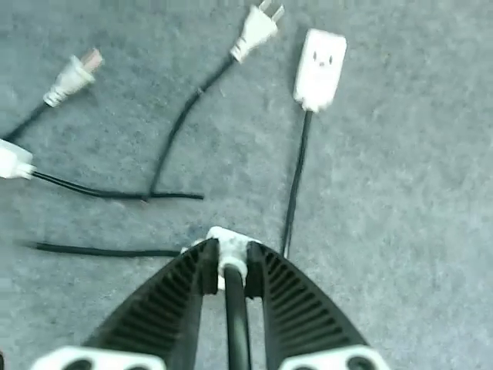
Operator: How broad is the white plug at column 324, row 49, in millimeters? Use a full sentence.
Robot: Side to side, the width of the white plug at column 324, row 49 is about 29 mm.
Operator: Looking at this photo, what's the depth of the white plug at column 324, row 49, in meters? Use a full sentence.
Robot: The camera sees the white plug at column 324, row 49 at a depth of 0.251 m.
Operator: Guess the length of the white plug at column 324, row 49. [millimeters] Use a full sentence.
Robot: The true length of the white plug at column 324, row 49, not its pixel size, is 57 mm.
